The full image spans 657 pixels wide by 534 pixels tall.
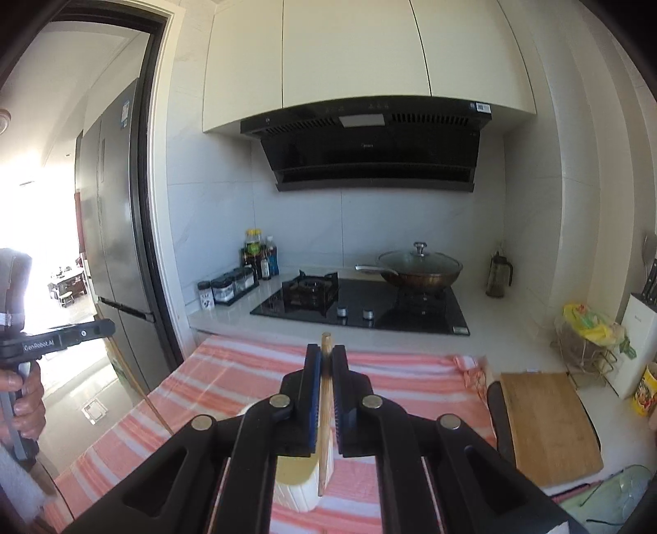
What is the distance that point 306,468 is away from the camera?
278mm

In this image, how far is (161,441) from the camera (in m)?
0.39

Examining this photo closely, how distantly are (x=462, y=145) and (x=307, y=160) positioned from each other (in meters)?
0.63

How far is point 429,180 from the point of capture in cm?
91.0

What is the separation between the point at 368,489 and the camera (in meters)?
0.33

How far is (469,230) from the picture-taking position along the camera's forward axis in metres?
0.99

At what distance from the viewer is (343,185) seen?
1.04 meters

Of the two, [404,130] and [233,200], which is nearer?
[404,130]

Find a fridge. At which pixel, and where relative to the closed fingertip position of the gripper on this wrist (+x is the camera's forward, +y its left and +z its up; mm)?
(111,246), offset (750, 1018, 217)

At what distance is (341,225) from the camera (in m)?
1.19

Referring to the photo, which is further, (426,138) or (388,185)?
(388,185)

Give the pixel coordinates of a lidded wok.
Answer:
(419, 267)

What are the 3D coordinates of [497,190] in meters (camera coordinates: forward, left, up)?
(0.888, -0.787, 0.422)

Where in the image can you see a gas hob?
(361, 304)

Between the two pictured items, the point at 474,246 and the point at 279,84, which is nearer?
the point at 279,84

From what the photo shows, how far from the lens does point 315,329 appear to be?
77.6 cm

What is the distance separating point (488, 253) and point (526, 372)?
0.70m

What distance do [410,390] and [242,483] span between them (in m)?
0.61

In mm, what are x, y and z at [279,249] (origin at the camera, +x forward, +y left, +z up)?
(1319, 237, 183)

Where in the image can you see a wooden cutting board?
[547, 423]

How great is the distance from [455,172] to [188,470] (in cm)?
109.7
